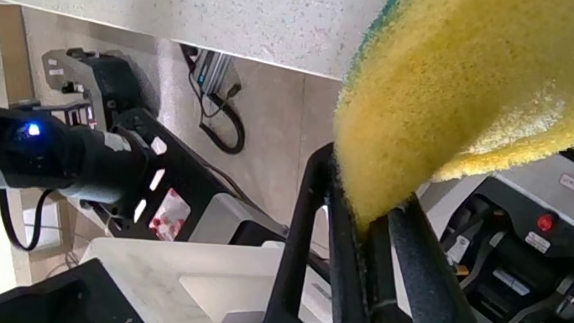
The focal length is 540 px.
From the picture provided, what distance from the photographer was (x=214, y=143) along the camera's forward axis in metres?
2.066

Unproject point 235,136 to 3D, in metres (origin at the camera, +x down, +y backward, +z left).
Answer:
(-0.091, -1.974, 0.186)

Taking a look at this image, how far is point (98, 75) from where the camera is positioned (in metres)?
2.278

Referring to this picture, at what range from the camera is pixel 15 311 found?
0.306 meters

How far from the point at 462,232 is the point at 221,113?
1.151 meters

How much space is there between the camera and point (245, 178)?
6.475 feet

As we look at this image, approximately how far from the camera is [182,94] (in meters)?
2.180

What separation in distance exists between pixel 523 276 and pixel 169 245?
817mm

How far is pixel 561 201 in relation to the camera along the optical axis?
2.957ft

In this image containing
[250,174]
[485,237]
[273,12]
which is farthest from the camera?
[250,174]

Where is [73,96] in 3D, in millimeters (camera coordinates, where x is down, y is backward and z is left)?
(-297, -2500, 971)

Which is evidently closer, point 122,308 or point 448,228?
point 122,308

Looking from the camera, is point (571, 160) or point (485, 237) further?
point (485, 237)

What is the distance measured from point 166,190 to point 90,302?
35.2 cm

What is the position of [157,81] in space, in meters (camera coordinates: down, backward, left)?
(-0.334, -2.306, 0.544)

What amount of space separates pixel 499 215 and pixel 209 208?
0.664m

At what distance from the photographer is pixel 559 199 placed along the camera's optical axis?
904mm

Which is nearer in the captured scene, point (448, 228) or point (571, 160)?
point (571, 160)

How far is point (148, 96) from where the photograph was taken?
7.763 ft

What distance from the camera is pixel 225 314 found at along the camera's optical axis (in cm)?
39.1

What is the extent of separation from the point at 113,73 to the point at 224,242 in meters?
1.937

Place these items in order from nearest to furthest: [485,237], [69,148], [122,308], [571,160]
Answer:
[122,308], [69,148], [571,160], [485,237]

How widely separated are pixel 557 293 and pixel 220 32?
2.669 feet
